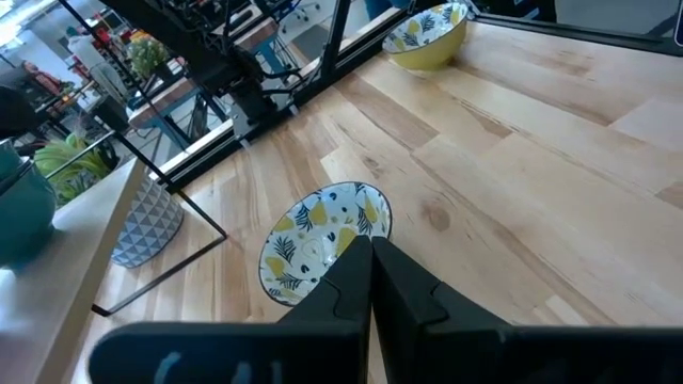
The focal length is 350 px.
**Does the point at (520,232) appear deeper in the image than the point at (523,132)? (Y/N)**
N

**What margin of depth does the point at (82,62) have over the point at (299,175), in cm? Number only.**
326.2

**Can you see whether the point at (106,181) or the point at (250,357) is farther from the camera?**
point at (106,181)

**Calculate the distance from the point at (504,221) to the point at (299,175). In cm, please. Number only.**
27.6

